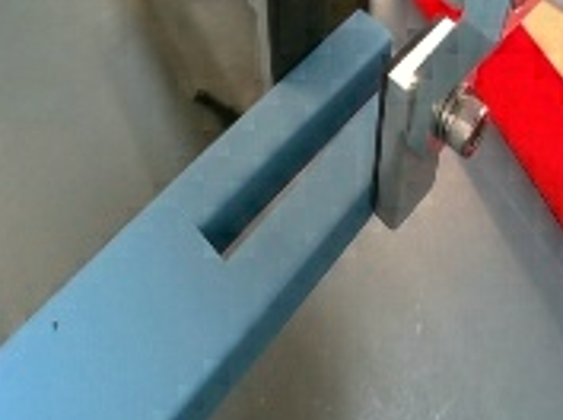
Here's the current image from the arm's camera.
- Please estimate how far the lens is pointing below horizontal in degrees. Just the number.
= 54
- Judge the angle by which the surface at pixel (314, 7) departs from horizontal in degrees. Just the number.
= 83
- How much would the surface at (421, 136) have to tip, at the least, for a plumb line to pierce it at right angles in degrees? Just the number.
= 85
